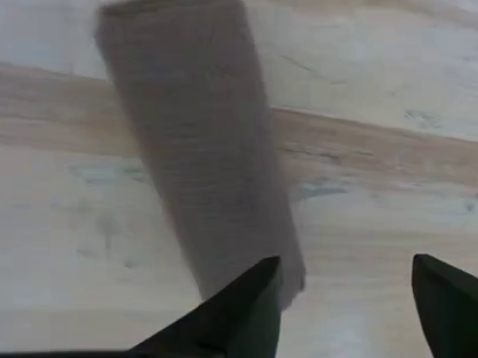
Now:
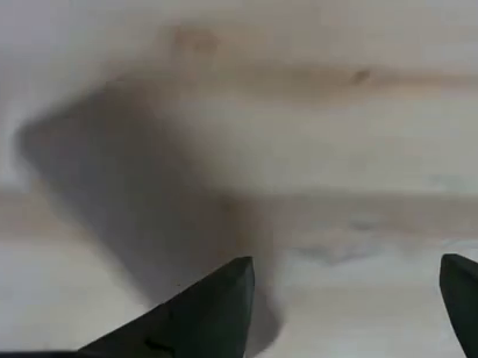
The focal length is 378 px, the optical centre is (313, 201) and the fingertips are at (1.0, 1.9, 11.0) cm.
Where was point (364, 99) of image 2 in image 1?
[357, 11]
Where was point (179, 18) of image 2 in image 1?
out of view
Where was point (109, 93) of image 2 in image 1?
out of view
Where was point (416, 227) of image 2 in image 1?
[390, 164]
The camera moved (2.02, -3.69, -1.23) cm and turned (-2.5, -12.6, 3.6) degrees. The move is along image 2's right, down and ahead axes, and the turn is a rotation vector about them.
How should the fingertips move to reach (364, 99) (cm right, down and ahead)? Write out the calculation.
In image 1: (357, 11)
Lens distortion: small
Without the rotation = (357, 11) rotated by (2.5, 12.6, -3.6) degrees = (433, -26)
Shift in y = -26 - 99 = -125 px
Pixels from centre = -26 - 201 = -227 px
Depth = (focal length * move down - pixels from centre * move ahead) / shift = (378 * (-3.69) - (-227) * (-1.23)) / (-125) = (-1394.82 - 279.21) / (-125) = -1674.03 / (-125) = 13.4 cm
Right of the camera = (x - centre x) * depth / focal length = (364 - 313) * 13.4 / 378 = 1.8 cm
Down from the camera = (y - centre y) * depth / focal length = (99 - 201) * 13.4 / 378 = -3.6 cm
From the fingertips = (right, down, depth) - fingertips = (1.8, -3.6, 13.4) - (1.0, 1.9, 11.0) = (0.8, -5.5, 2.4) cm
Between the fingers? no
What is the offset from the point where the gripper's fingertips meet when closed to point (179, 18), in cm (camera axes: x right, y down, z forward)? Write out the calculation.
In image 1: out of view, so can't triangulate
Depth by eye ~ 11.9 cm
Right of the camera = (x - centre x) * depth / focal length = (179 - 313) * 11.9 / 378 = -4.2 cm
Down from the camera = (y - centre y) * depth / focal length = (18 - 201) * 11.9 / 378 = -5.8 cm
From the fingertips = (right, down, depth) - fingertips = (-4.2, -5.8, 11.9) - (1.0, 1.9, 11.0) = (-5.2, -7.7, 0.9) cm
Between the fingers? no
